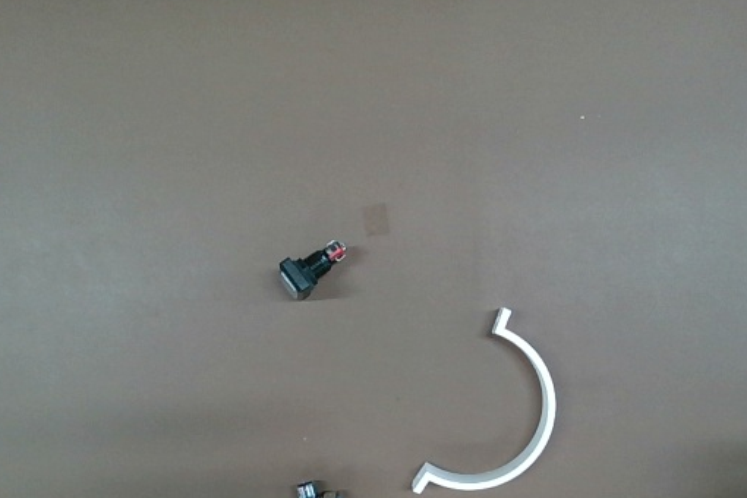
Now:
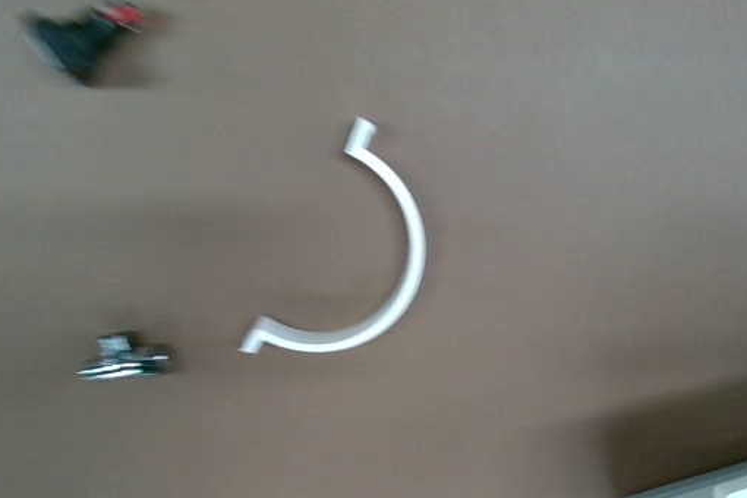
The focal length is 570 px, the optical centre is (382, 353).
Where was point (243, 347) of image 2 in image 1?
[409, 489]
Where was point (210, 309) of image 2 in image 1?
[383, 459]
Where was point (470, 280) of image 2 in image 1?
[594, 424]
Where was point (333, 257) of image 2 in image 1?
[481, 411]
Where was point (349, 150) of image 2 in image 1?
[494, 330]
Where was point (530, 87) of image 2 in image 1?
[625, 277]
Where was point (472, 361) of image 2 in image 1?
[602, 493]
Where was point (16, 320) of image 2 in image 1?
[231, 474]
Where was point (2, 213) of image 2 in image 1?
[231, 391]
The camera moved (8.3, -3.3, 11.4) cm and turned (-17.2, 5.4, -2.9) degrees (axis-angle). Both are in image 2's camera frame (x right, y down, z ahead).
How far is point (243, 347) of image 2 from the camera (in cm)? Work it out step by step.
Match in image 1: (409, 489)
Lens distortion: small
With the camera's turn undone = (409, 489) rotated by (17.2, -5.4, 2.9) degrees = (352, 315)
Disparity in x = 352 - 243 = 109 px
Pixels from centre = 352 - 382 = -30 px
Depth = (focal length * move right - pixels from centre * move ahead) / disparity = (570 * 8.3 - (-30) * 11.4) / 109 = (4731 - (-342)) / 109 = 5073 / 109 = 46.5 cm
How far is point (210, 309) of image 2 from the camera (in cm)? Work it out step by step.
Match in image 1: (383, 459)
Lens distortion: small
With the camera's turn undone = (383, 459) rotated by (17.2, -5.4, 2.9) degrees = (328, 285)
Disparity in x = 328 - 210 = 118 px
Pixels from centre = 328 - 382 = -54 px
Depth = (focal length * move right - pixels from centre * move ahead) / disparity = (570 * 8.3 - (-54) * 11.4) / 118 = (4731 - (-615.6)) / 118 = 5346.6 / 118 = 45.3 cm
